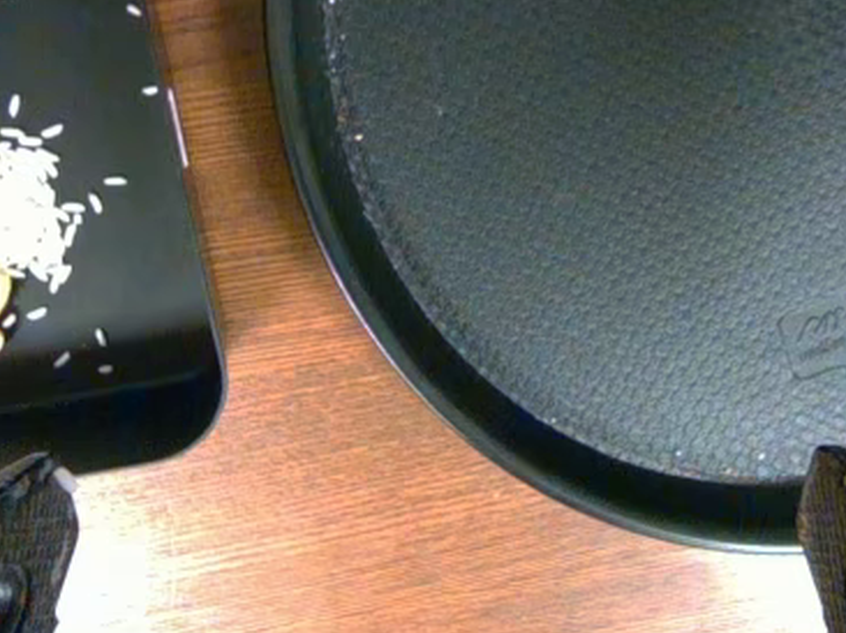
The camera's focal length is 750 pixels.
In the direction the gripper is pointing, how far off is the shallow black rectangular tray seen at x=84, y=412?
12.0cm or so.
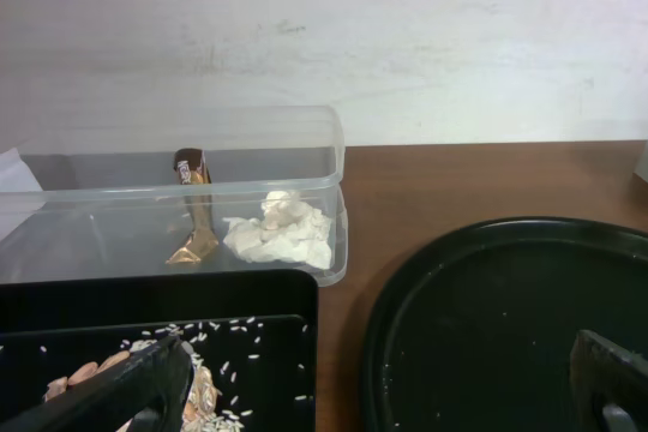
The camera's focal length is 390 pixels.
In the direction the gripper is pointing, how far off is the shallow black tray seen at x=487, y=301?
19.5cm or so.
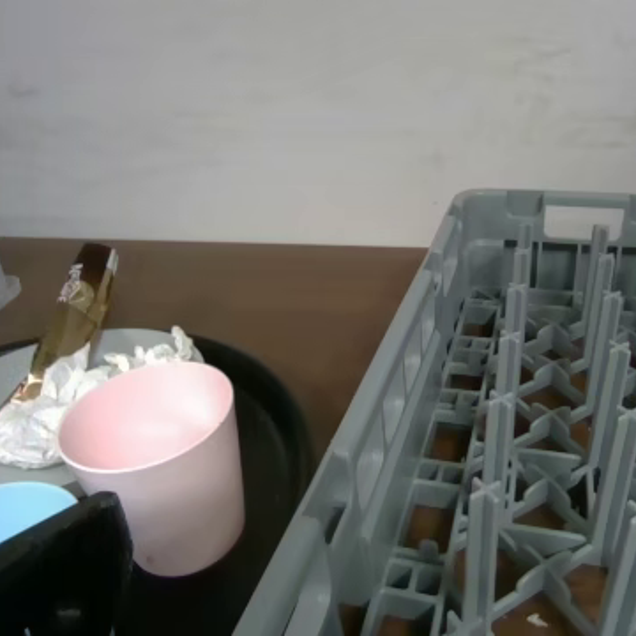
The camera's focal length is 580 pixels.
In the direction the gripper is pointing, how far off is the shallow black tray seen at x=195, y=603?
11.7cm or so.
